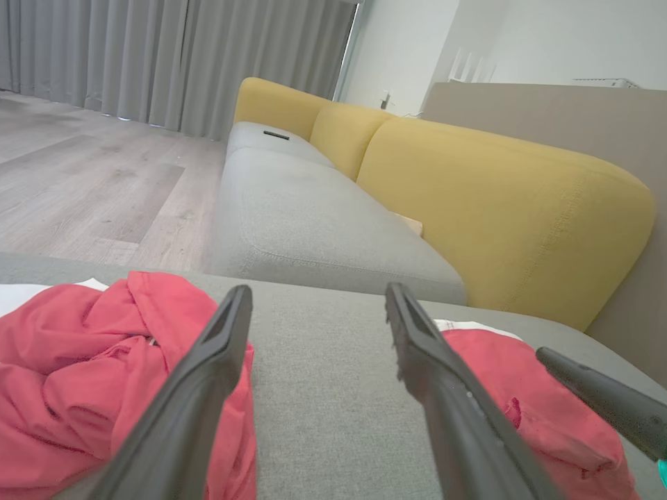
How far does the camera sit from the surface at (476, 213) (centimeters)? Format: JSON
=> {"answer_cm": 89.7}
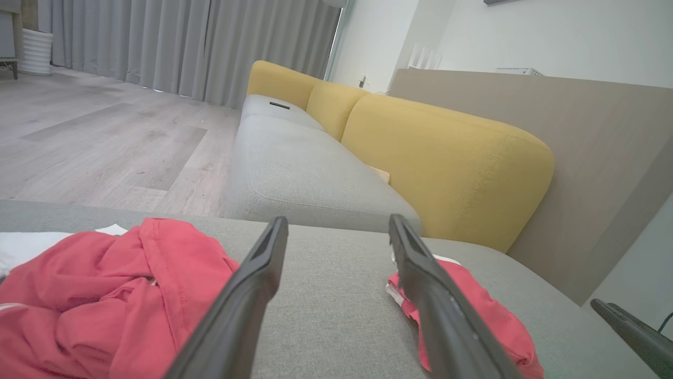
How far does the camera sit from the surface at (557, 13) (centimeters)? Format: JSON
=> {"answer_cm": 109.2}
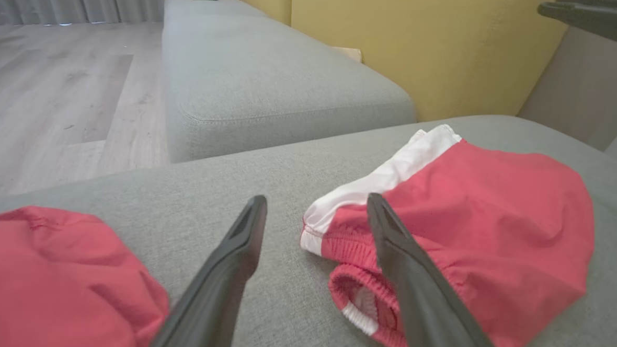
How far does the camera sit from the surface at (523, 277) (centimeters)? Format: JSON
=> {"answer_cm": 12.7}
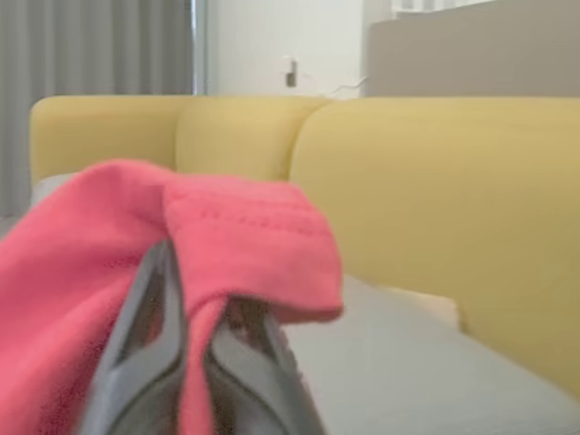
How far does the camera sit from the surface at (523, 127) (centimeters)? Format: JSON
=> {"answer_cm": 101.8}
